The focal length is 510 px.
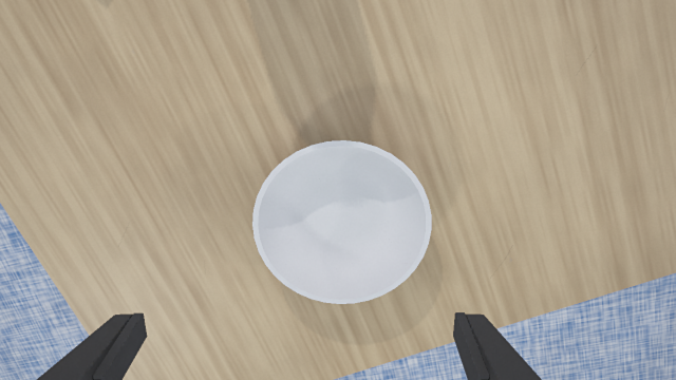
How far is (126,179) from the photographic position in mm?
299

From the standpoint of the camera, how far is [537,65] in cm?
27.4

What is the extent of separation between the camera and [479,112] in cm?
28.3

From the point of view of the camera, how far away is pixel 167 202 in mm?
304

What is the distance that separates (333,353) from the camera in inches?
13.42

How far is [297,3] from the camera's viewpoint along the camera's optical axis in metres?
0.264

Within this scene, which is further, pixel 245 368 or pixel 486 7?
pixel 245 368

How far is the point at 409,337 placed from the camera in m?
0.336

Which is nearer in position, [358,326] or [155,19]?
[155,19]

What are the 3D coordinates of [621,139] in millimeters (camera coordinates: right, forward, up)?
(161, 288, 29)

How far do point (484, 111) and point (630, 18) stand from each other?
0.087 meters

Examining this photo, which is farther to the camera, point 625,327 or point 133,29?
point 625,327

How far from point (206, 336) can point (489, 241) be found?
194mm

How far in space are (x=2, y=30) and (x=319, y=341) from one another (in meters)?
0.259

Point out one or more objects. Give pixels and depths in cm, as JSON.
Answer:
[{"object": "bowl", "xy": [341, 222], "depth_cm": 30.3}]

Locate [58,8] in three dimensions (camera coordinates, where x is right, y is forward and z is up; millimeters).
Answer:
(-147, 266, 95)

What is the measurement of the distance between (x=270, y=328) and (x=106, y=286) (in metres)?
0.109

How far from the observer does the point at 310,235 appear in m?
0.306
